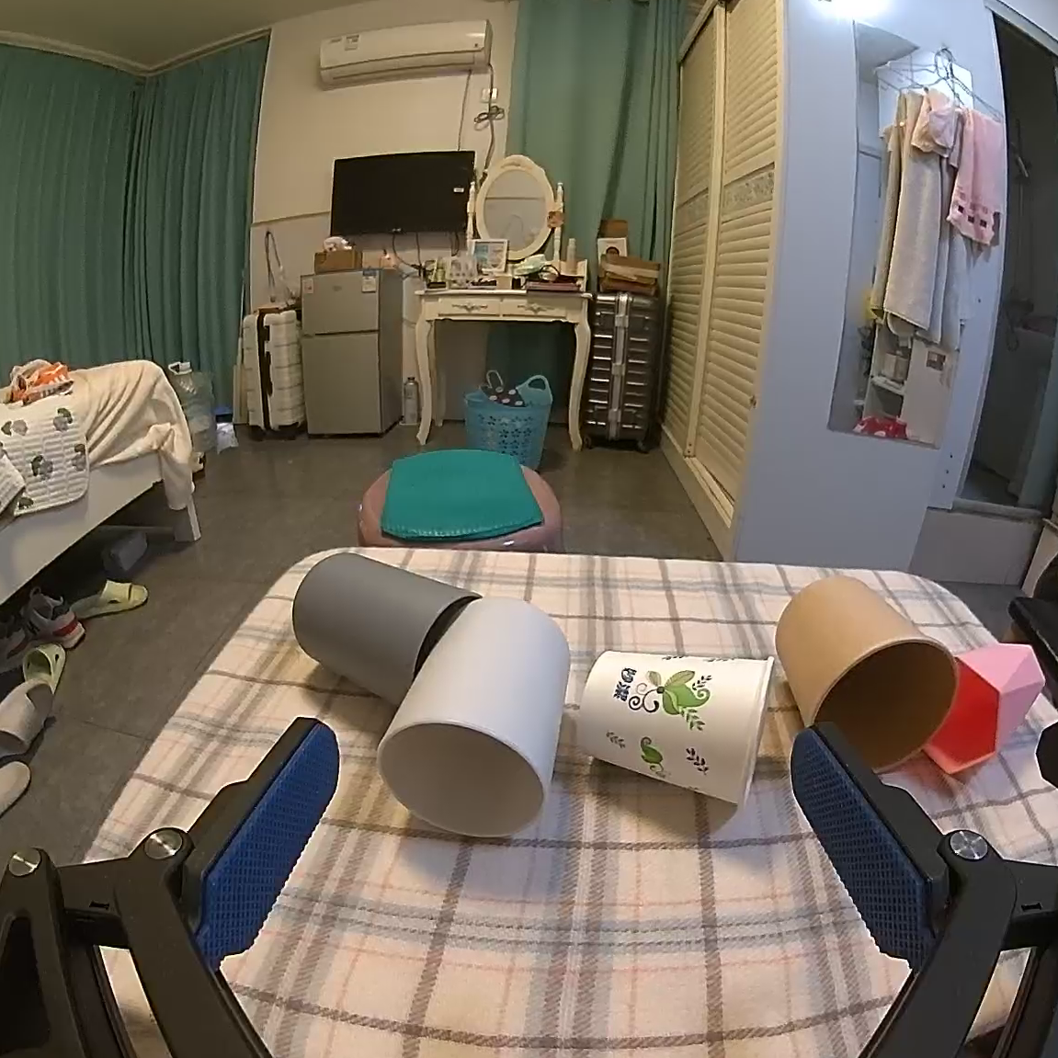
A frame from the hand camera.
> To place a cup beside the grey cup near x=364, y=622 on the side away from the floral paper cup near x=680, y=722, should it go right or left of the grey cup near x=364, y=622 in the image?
left
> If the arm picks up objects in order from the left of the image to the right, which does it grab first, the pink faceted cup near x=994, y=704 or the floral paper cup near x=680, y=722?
the floral paper cup
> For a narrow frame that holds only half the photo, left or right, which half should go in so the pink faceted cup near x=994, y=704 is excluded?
left
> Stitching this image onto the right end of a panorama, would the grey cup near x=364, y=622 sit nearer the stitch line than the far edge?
yes
